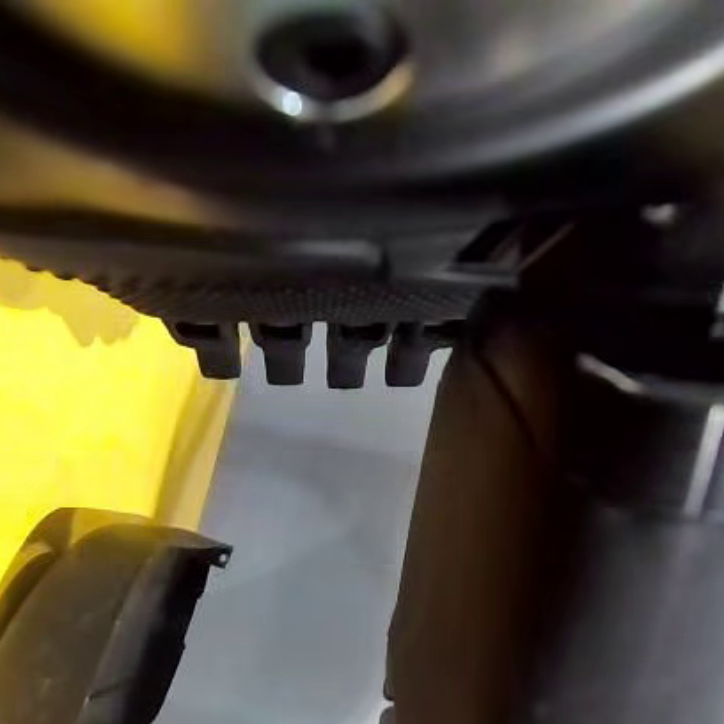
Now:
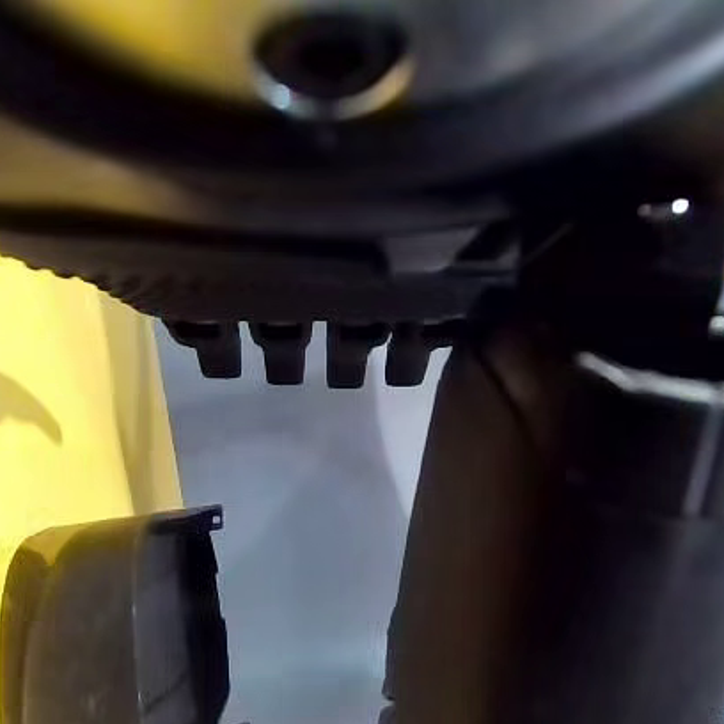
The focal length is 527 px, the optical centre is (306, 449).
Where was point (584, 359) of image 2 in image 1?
on the gripper
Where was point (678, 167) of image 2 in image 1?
on the gripper
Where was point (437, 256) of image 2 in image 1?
on the gripper
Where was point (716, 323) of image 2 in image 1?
on the gripper
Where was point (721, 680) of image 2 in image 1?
on the gripper
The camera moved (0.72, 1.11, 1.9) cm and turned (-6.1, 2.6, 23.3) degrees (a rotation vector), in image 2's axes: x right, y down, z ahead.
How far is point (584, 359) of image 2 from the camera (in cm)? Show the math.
Same point in image 1: it moves with the camera, so can't triangulate
Depth ≈ 4.3 cm
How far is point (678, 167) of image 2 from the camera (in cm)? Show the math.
Same point in image 1: it moves with the camera, so can't triangulate
Depth ≈ 4.4 cm
